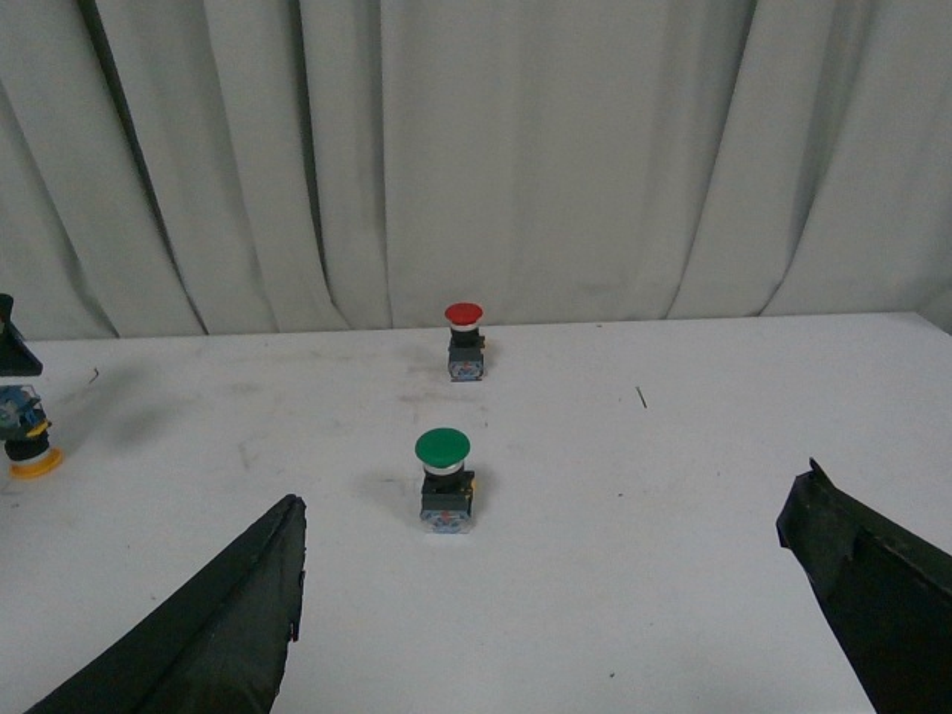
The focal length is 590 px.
* **gripper advance to level with the green button:** 25.6 cm
* **hand lateral shift for the green button:** left: 3.4 cm
